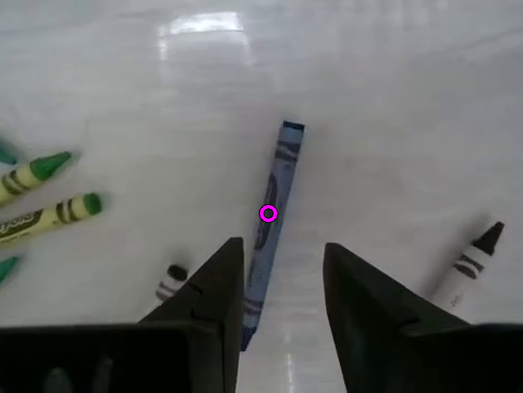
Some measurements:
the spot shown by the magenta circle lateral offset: left by 0.4 centimetres
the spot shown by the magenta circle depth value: 12.6 centimetres
